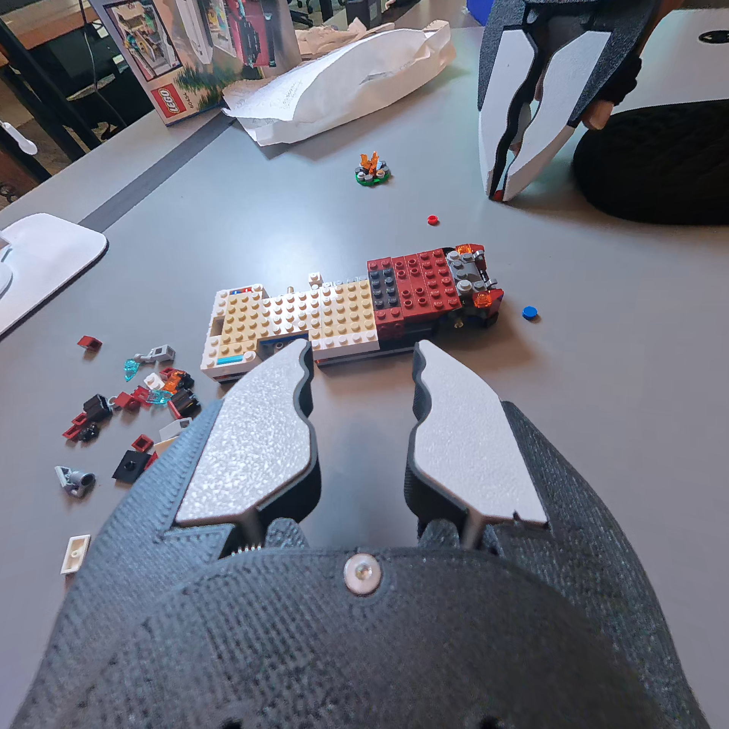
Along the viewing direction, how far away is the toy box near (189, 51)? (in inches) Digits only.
15.5
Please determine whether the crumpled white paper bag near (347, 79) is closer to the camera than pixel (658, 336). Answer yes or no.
no
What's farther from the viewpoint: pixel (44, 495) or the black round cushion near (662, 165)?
black round cushion near (662, 165)
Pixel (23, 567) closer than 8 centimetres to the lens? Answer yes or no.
no
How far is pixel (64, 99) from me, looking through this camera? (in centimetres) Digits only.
103.8
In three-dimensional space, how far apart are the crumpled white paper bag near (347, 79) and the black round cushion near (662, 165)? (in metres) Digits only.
0.300
